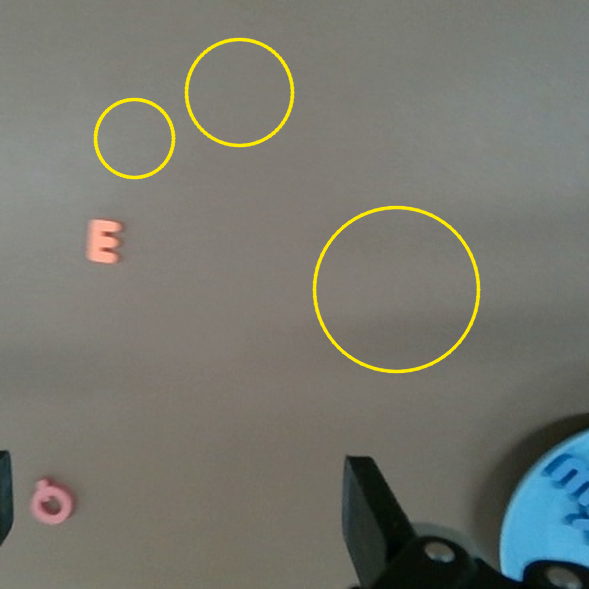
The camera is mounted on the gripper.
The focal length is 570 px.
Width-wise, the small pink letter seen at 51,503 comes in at 3 cm.
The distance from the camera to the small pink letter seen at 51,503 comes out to 46 cm.
